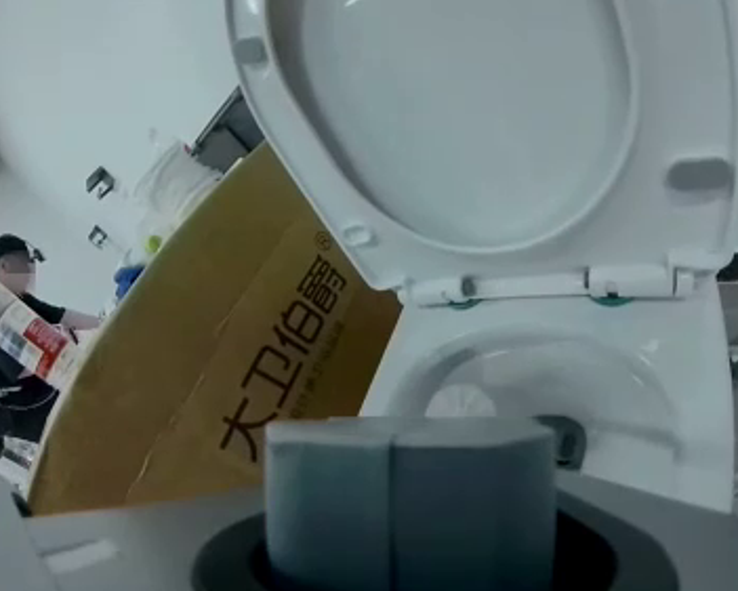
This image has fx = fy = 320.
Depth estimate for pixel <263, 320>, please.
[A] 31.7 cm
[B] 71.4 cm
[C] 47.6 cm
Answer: C
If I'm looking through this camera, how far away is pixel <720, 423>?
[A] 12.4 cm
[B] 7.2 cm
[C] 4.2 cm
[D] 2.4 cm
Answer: A
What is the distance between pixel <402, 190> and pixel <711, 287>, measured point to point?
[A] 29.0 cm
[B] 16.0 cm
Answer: A
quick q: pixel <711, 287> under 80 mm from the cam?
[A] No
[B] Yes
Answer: A
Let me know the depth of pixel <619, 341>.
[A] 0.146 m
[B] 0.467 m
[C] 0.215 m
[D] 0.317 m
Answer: C
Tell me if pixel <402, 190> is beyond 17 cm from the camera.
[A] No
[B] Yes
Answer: B
